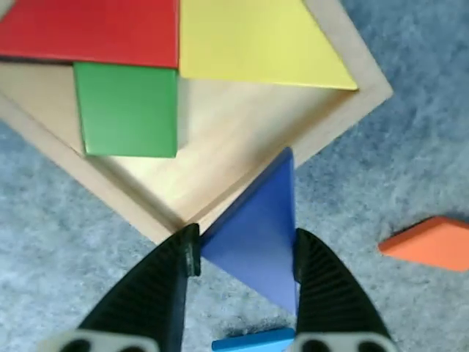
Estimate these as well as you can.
If this image had been mistakenly mirrored left-to-right, on which side of the dark blue triangle at pixel (250, 241) would the red triangle at pixel (127, 32) appear, right or left?
Answer: right
To get the green square out of the picture by the longest sideways route, do I slide it right or left?
Answer: right
In a left-right flipped copy of this picture, which side would the red triangle at pixel (127, 32) be on relative to the dark blue triangle at pixel (250, 241), right or left?
Answer: right
Hooking the green square and towing it leftward across the picture would take it which way, away from the centre or toward the centre?
Answer: away from the centre
